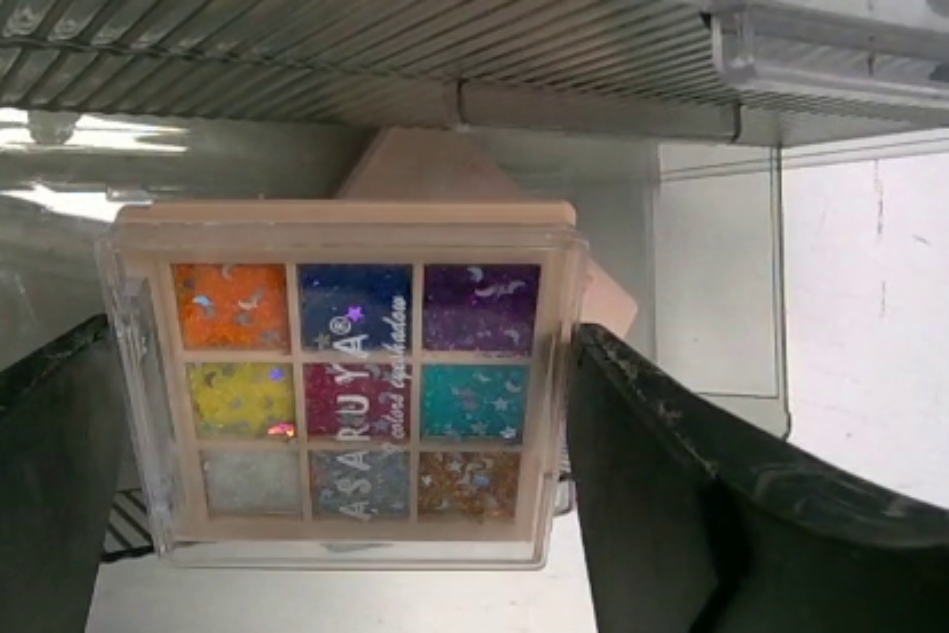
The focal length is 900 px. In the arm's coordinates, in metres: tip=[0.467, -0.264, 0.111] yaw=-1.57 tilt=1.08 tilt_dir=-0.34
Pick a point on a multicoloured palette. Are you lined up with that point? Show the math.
Multicoloured palette: pixel (347, 411)
Spot straight below the gripper: (347, 341)
Gap right in the picture: about -0.003 m
Gap up in the picture: about -0.011 m
Picture right, in the arm's axes = (cos(yaw), sin(yaw)) = (cos(-1.57), sin(-1.57)) = (0.001, -1.000)
Picture up, in the arm's axes = (-sin(yaw), cos(yaw)) = (1.000, 0.001)
Move = gap right * picture right + gap up * picture up = -0.003 * (0.001, -1.000) + (-0.011) * (1.000, 0.001) = (-0.011, 0.003) m
New position = tip + move = (0.467, -0.264) + (-0.011, 0.003) = (0.456, -0.261) m
Length of the move = sqrt((-0.011)^2 + 0.003^2) = 0.011 m
Lined up (within 0.02 m)? 0.011 < 0.02, so yes
